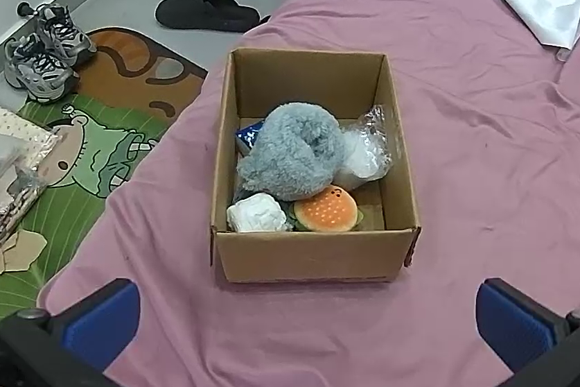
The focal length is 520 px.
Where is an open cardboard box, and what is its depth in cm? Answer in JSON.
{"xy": [308, 259], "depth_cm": 40.2}
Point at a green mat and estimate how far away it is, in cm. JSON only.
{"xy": [86, 141], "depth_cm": 111.3}
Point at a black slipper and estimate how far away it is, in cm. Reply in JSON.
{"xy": [208, 13], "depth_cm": 134.8}
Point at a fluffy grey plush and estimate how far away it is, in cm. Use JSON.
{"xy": [290, 152], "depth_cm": 42.9}
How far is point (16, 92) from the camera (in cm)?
120.5
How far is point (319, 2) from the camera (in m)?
0.695
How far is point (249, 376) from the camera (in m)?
0.392
